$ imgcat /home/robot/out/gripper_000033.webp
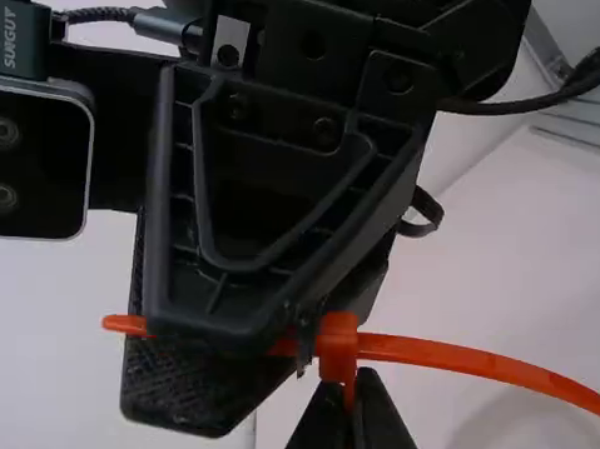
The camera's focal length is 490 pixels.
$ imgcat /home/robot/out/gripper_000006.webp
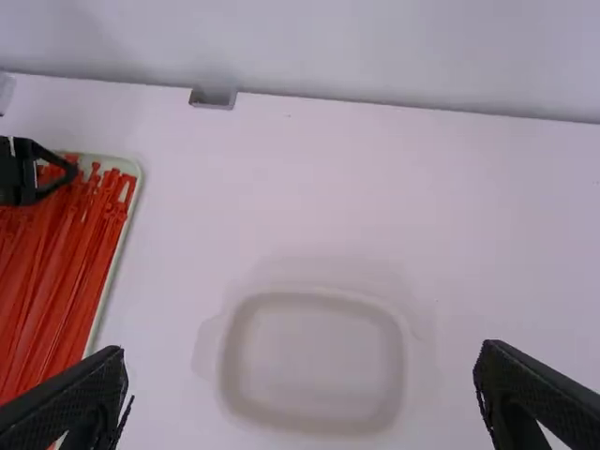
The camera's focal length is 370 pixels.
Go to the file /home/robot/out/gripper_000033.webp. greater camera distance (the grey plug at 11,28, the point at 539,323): The point at 539,323
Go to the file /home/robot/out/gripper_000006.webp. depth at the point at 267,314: 414 mm
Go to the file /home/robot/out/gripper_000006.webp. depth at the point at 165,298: 425 mm
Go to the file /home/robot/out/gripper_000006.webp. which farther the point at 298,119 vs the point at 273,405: The point at 298,119
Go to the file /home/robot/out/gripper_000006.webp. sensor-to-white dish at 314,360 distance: 397 mm
